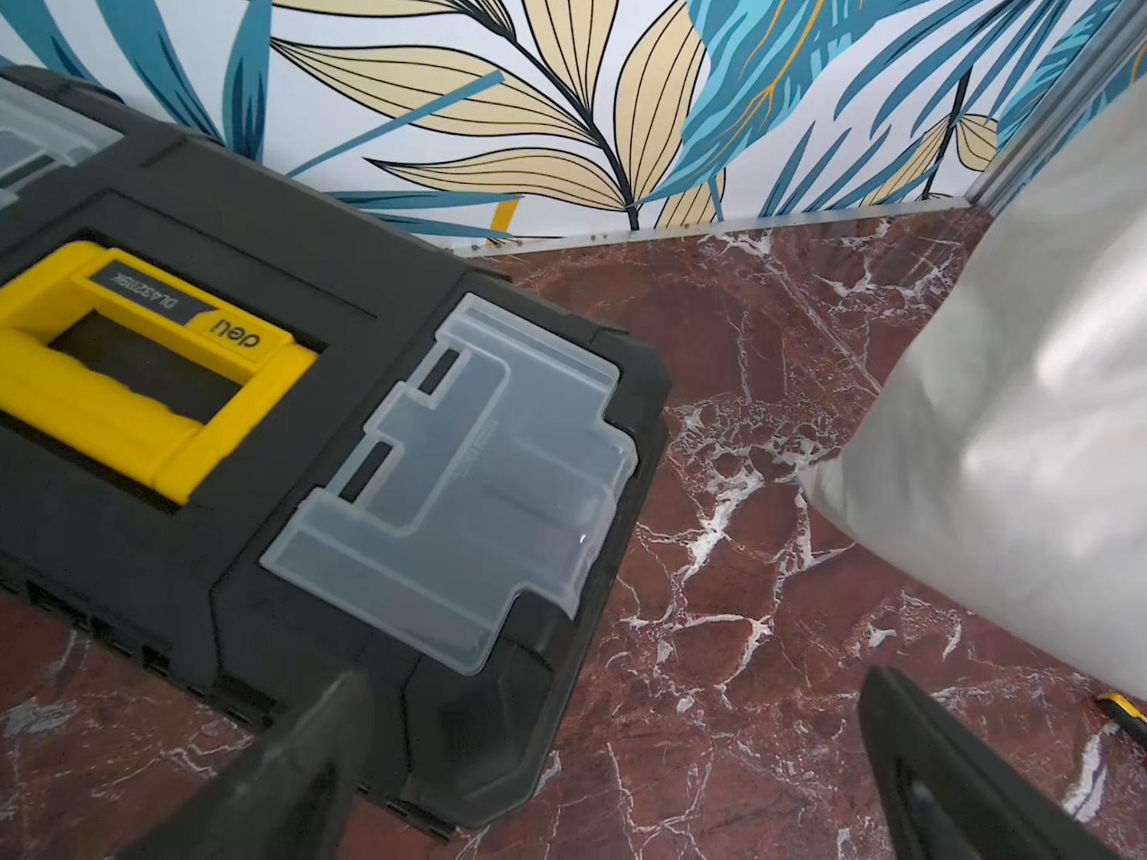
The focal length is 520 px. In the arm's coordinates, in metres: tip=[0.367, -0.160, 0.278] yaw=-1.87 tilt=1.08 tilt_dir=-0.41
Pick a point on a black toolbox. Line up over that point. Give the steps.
Black toolbox: at (392, 523)
Spot straight below the gripper: (543, 738)
Offset right in the image: about -0.064 m
Offset up in the image: about 0.057 m
Image right, in the arm's axes = (cos(yaw), sin(yaw)) = (cos(-1.87), sin(-1.87)) = (-0.295, -0.956)
Image up, in the arm's axes = (-sin(yaw), cos(yaw)) = (0.956, -0.295)
Move = offset right * image right + offset up * image up = -0.064 * (-0.295, -0.956) + 0.057 * (0.956, -0.295) = (0.073, 0.044) m
New position = tip + move = (0.367, -0.160) + (0.073, 0.044) = (0.440, -0.116) m
Distance to move = sqrt(0.073^2 + 0.044^2) = 0.085 m
Lined up to begin with (within 0.02 m)? 0.085 >= 0.02, so no
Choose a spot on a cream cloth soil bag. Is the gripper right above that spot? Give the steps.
Cream cloth soil bag: at (1096, 456)
Spot straight below the gripper: (543, 738)
Offset right in the image: about 0.156 m
Offset up in the image: about 0.066 m
Image right, in the arm's axes = (cos(yaw), sin(yaw)) = (cos(-1.87), sin(-1.87)) = (-0.295, -0.956)
Image up, in the arm's axes = (-sin(yaw), cos(yaw)) = (0.956, -0.295)
Move = offset right * image right + offset up * image up = 0.156 * (-0.295, -0.956) + 0.066 * (0.956, -0.295) = (0.017, -0.169) m
New position = tip + move = (0.367, -0.160) + (0.017, -0.169) = (0.384, -0.329) m
Distance to move = sqrt(0.017^2 + (-0.169)^2) = 0.170 m
Lined up (within 0.02 m)? 0.170 >= 0.02, so no
